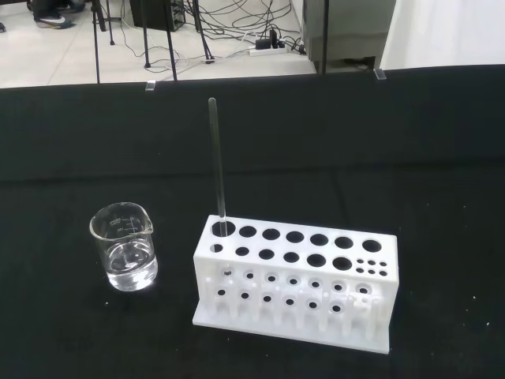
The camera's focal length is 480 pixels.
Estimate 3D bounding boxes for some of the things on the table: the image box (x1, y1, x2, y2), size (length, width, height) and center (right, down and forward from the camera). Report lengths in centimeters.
1. clear glass beaker: [89, 202, 158, 291], [7.0, 6.7, 9.9], [-15.9, 7.4, 61.5] cm

